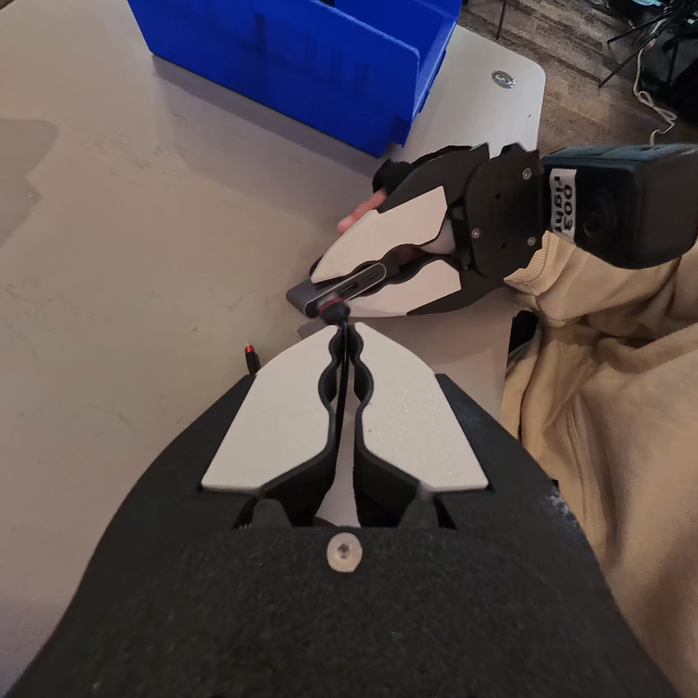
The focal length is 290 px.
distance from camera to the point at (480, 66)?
0.414 meters
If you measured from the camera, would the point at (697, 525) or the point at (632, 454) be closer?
The point at (697, 525)
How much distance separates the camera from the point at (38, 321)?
0.212 meters
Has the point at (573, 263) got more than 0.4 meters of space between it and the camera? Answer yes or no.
No
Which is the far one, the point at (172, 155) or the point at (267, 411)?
The point at (172, 155)
